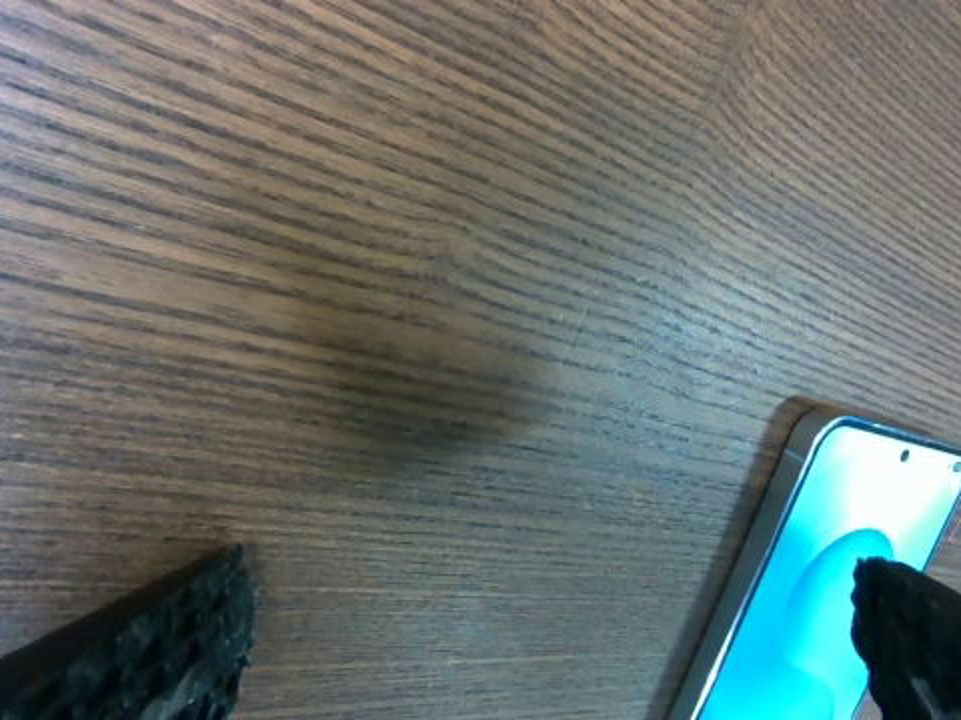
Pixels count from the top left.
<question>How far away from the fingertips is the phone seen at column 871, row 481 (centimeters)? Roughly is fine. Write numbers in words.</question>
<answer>ten centimetres</answer>
